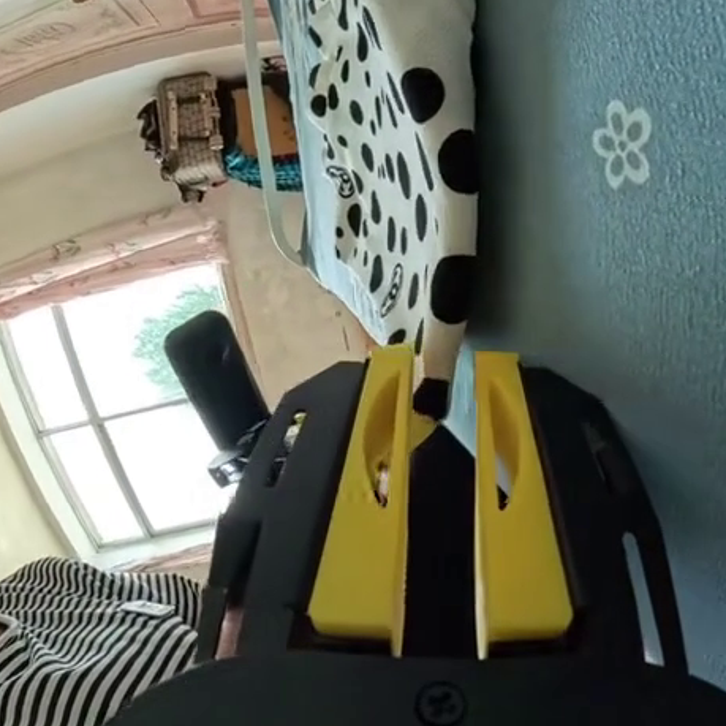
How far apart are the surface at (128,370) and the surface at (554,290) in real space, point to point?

3490 mm

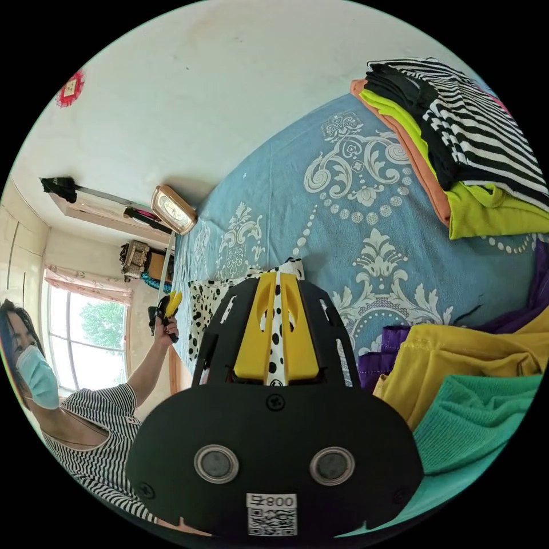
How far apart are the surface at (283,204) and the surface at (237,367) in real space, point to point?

325 mm

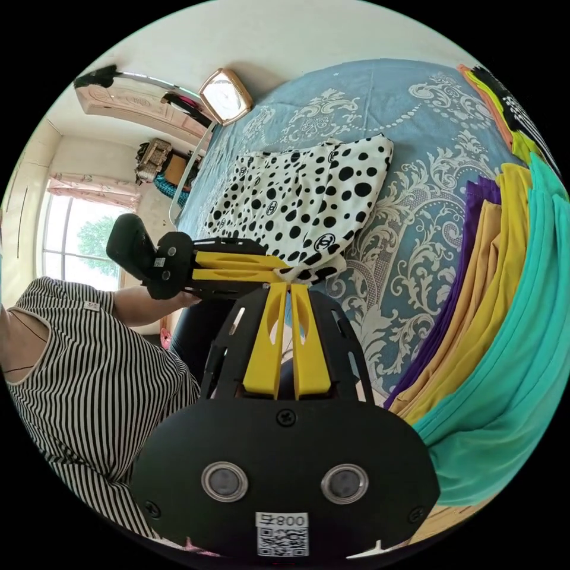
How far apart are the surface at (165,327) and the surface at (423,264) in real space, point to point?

3948 mm

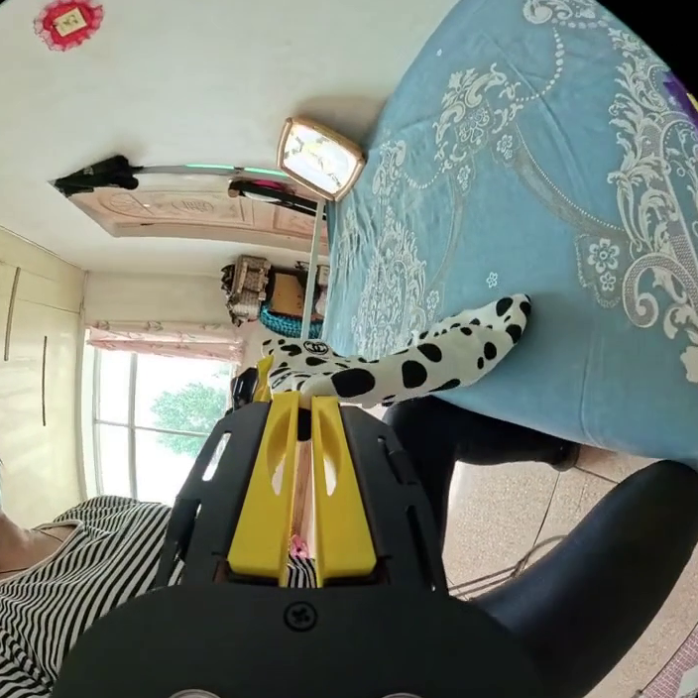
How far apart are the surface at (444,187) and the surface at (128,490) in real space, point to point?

4323 mm

